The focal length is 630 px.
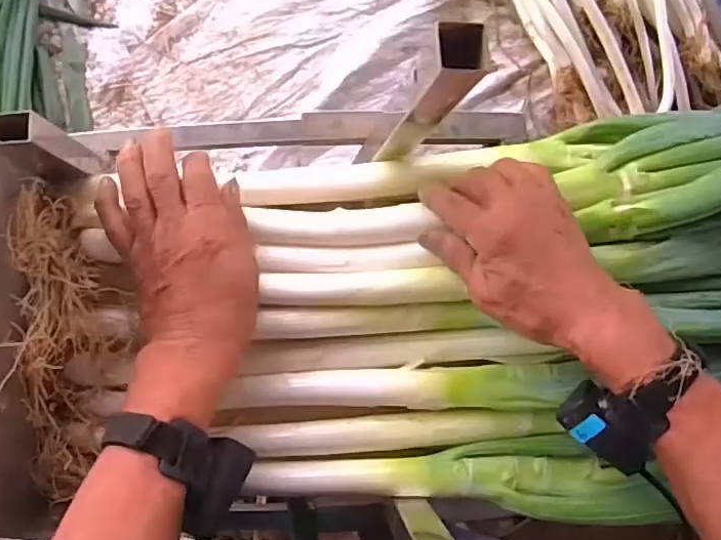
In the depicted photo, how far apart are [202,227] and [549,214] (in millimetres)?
228

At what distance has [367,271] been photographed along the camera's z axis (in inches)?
17.06

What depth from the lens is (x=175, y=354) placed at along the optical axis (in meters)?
0.379

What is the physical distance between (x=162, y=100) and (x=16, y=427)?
1.481ft

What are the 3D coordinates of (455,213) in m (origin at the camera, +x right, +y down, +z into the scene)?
(0.064, -0.037, 0.417)

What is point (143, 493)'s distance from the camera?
1.042 ft

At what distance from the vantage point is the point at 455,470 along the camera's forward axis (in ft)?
1.442

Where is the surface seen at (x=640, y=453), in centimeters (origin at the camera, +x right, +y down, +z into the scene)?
(18.4, 11.7, 36.8)

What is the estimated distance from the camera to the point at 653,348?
0.348 meters

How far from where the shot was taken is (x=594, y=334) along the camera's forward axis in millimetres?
354

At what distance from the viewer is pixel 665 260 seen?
0.435 meters

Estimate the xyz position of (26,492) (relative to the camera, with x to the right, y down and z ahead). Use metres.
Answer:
(-0.226, 0.159, 0.376)

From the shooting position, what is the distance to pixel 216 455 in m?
0.391

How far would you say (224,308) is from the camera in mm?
407
